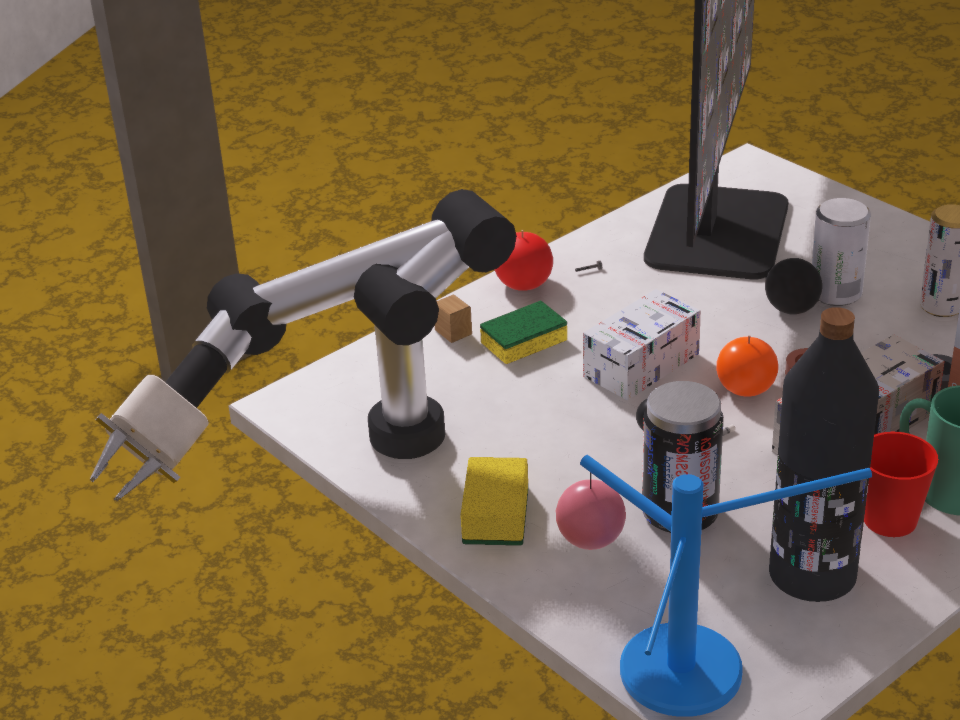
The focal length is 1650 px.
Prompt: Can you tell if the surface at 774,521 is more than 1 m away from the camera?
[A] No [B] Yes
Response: [B] Yes

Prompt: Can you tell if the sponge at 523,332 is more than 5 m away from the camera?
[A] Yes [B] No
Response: [B] No

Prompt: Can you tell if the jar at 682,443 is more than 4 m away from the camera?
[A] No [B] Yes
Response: [A] No

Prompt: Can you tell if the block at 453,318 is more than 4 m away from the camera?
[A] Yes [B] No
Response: [B] No

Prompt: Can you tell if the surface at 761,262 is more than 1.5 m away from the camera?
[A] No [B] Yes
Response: [B] Yes

